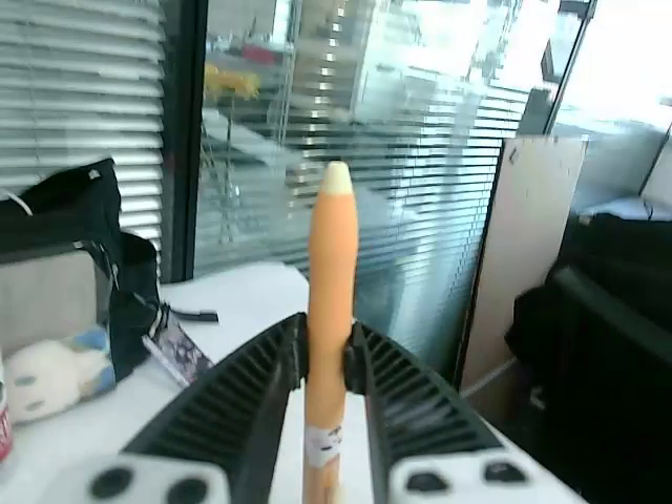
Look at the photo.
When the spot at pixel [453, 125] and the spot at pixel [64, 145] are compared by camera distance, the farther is the spot at pixel [453, 125].
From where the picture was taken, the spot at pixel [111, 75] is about 0.584 m away.
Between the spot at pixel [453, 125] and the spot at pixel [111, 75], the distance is 0.691 m.
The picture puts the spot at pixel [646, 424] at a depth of 0.566 m.
